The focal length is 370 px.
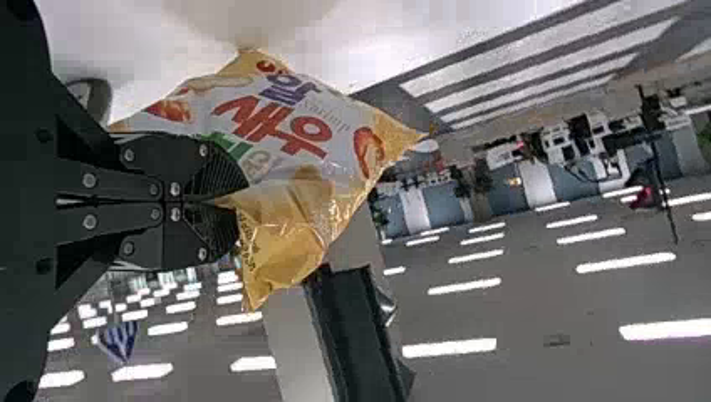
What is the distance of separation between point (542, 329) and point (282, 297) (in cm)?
298.5

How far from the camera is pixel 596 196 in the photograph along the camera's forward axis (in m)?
12.46

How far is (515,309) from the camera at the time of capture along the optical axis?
15.366 feet

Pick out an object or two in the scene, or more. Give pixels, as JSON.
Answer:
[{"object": "yellow bag", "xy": [311, 151]}]

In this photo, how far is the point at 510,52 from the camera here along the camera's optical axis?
2.91 metres

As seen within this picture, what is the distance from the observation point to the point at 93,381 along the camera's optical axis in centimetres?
603.3

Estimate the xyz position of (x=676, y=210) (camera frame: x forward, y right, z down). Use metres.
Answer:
(7.719, 6.744, 0.230)

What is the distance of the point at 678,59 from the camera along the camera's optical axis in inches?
190.49

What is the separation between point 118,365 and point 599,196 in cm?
1419.5

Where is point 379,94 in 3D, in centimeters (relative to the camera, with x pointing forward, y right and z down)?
(316.0, 16.1, -91.2)

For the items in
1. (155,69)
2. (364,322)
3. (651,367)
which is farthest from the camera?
(651,367)

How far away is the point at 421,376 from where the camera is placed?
140.00 inches

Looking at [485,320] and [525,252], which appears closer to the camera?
[485,320]

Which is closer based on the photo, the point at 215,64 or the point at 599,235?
the point at 215,64

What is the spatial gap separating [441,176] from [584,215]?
5334 mm

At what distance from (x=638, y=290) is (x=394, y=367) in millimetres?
4187

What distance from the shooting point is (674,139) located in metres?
10.89

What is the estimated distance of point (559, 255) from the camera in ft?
22.13
